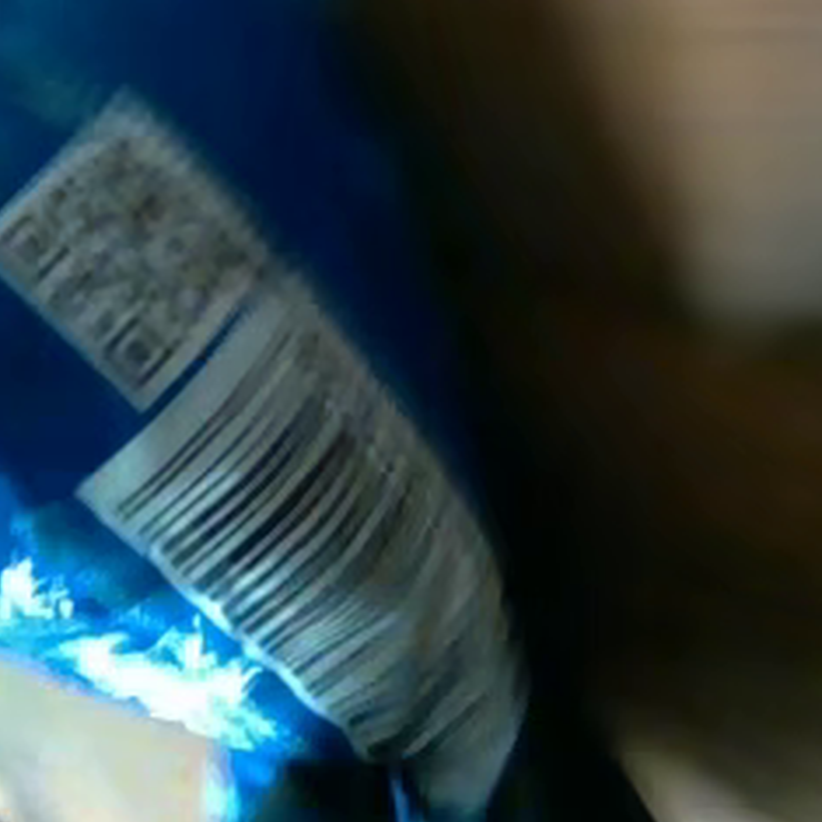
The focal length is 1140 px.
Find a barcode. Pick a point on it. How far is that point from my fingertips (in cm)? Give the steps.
Where the fingertips would meet: pixel (417, 730), depth ≈ 9.5 cm
Barcode: pixel (278, 491), depth ≈ 6.5 cm
Forward = object depth − fingertip depth = 6.5 − 9.5 = -3.0 cm
Right of the fingertips ≈ -0.8 cm
Down from the fingertips ≈ -2.5 cm
Straight-line distance = √(forward² + right² + down²) = √((-3.0)² + (-0.8)² + (-2.5)²) = 4.0 cm
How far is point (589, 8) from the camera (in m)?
0.063
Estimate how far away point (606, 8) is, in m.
0.062
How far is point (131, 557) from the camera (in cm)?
6.4
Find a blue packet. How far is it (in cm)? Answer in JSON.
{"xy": [15, 313], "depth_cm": 6.4}
